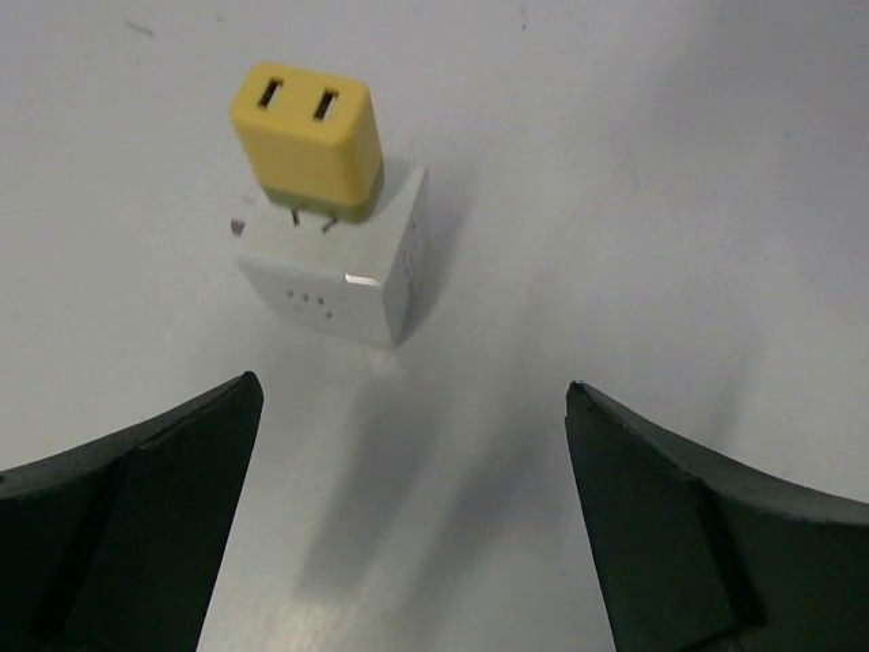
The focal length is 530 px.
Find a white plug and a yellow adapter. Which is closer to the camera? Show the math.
White plug: pixel (336, 277), depth ~ 19.0 cm
Yellow adapter: pixel (306, 128), depth ~ 15.6 cm
Compare the depths: 15.6 < 19.0
Answer: yellow adapter
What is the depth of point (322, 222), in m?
0.195
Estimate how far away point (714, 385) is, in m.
0.233
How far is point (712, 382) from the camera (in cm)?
23.4
